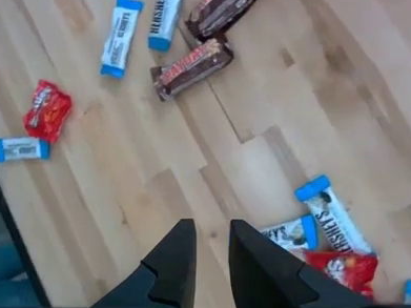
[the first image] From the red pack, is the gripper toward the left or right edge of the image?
Right
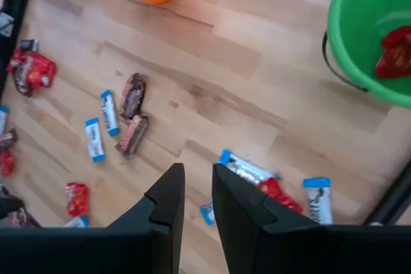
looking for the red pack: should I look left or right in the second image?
Right
